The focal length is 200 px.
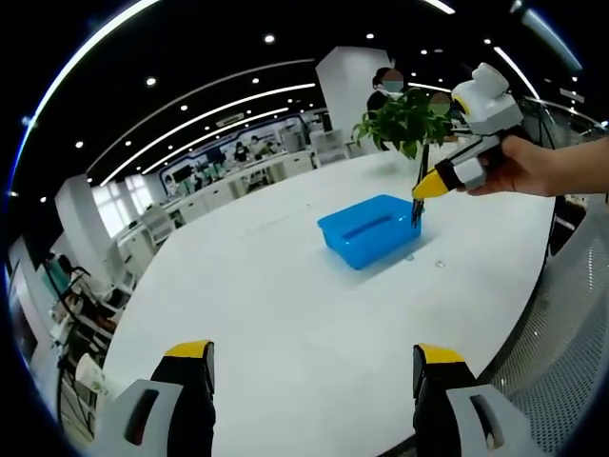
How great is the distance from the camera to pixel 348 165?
40.00 inches

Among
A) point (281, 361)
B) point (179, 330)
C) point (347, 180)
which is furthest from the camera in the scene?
point (347, 180)

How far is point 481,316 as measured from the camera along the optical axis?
0.168 metres

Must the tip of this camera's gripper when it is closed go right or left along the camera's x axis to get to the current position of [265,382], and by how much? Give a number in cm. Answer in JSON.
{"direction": "left", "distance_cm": 6.1}

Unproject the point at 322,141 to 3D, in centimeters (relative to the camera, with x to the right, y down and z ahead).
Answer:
(9.1, -148.6, 255.0)

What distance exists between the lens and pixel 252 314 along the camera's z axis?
283mm

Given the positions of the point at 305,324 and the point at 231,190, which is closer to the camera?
the point at 305,324

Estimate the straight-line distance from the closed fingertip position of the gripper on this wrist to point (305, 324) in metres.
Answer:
0.139

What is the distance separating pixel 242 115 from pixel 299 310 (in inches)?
206.14

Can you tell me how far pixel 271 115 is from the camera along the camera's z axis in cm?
411.7

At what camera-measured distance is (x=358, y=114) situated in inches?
102.43

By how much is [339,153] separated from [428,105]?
91.72 inches

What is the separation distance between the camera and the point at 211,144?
4.091m

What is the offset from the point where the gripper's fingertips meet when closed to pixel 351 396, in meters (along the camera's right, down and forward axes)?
(0.031, 0.086, 0.037)

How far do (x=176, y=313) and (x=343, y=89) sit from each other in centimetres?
359.1

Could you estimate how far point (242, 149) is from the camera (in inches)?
170.50

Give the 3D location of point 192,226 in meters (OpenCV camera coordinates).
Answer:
(-0.613, -0.105, 0.864)

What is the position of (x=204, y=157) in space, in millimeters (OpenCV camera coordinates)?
(-2824, -2266, 4153)

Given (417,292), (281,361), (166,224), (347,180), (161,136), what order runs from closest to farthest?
(281,361) < (417,292) < (347,180) < (166,224) < (161,136)

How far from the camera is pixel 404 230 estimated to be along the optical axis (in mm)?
314

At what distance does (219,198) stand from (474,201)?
2.637 meters

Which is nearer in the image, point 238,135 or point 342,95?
point 342,95

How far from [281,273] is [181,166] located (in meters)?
5.501

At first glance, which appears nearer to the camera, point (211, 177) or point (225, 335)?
point (225, 335)

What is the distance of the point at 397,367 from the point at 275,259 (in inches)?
11.89

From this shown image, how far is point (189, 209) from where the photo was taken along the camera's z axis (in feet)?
7.395

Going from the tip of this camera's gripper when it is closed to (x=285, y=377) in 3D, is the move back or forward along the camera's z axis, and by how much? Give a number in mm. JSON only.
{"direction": "forward", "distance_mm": 71}
